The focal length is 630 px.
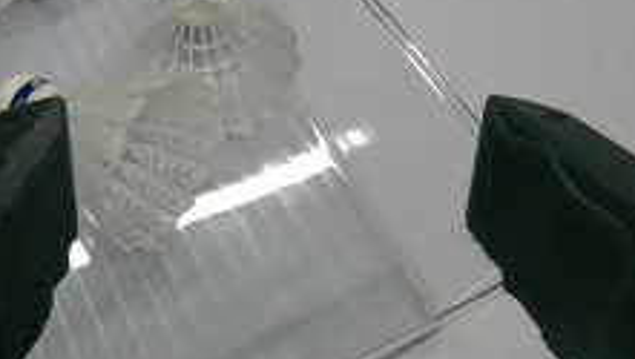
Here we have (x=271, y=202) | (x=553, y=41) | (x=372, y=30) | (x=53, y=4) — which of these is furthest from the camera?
(x=553, y=41)

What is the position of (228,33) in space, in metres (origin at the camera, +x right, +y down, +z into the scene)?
(-0.033, -0.054, 0.225)

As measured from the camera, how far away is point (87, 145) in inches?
7.18

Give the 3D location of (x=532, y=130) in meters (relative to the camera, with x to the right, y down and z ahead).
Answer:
(0.031, -0.007, 0.098)

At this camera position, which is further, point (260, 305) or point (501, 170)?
point (260, 305)

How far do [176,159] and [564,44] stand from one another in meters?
0.207

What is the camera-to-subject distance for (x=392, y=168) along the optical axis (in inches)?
10.56

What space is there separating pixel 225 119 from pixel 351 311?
91 millimetres

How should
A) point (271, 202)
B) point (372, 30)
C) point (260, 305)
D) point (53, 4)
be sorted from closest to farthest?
point (260, 305)
point (271, 202)
point (53, 4)
point (372, 30)

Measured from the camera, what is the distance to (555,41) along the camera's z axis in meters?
0.328

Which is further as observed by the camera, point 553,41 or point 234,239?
point 553,41

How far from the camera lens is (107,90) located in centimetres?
19.4

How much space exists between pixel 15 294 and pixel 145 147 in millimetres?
162

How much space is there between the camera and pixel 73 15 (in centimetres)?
27.1

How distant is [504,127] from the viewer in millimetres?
100

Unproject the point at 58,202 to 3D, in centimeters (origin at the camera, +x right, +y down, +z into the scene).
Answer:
(-4.0, 0.4, 9.2)

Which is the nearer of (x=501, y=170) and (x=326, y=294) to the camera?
(x=501, y=170)

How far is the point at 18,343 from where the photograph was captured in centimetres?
7.8

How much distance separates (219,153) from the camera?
253 mm

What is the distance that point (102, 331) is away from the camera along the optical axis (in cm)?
20.7

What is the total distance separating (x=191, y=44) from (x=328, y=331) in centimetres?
11.6

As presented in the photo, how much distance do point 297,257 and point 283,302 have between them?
0.019 m

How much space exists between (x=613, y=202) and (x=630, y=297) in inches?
0.45
